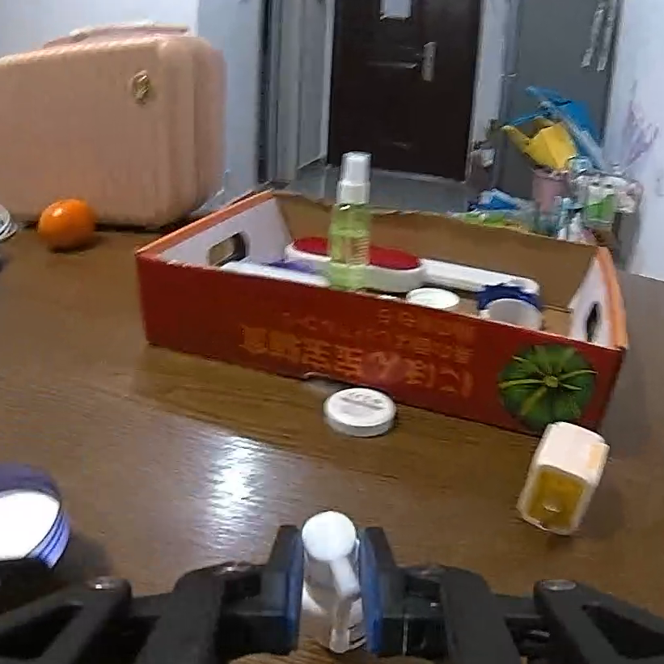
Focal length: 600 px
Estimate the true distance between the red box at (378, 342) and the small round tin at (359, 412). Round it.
4 centimeters.
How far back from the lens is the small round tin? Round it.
35 centimeters.
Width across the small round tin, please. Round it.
4 centimeters.
